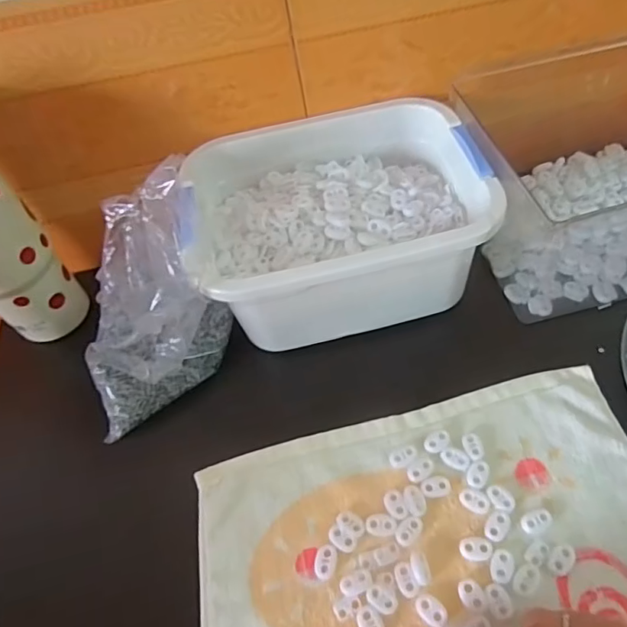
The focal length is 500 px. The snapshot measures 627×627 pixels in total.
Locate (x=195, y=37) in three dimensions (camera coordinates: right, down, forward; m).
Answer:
(-0.093, -0.221, 0.415)

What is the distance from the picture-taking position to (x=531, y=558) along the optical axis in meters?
0.33

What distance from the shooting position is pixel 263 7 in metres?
0.40

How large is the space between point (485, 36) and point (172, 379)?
410mm

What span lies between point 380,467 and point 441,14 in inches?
14.96

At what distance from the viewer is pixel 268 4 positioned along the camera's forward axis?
0.40m

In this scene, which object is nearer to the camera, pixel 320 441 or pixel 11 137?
pixel 320 441

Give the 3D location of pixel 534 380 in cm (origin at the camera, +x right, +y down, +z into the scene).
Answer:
(18.9, 5.8, 41.3)

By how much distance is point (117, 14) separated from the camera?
15.70 inches

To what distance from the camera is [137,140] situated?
1.573 ft

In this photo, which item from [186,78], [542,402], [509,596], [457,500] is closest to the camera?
[509,596]

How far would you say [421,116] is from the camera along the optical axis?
0.46 m

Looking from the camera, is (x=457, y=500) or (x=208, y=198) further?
(x=208, y=198)

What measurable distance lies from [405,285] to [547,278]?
0.15m

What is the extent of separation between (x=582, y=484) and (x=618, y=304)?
181 mm

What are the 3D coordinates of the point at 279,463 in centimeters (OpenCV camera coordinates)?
(-2.6, 12.0, 40.1)

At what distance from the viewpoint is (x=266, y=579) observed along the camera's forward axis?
35.2cm

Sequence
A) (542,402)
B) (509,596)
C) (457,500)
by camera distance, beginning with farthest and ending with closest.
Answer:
(542,402) → (457,500) → (509,596)

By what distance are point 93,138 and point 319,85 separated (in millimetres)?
208

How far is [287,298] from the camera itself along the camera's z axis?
15.88 inches

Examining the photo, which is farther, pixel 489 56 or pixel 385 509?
pixel 489 56

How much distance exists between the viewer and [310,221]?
433 millimetres

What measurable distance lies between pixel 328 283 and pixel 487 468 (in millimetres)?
188
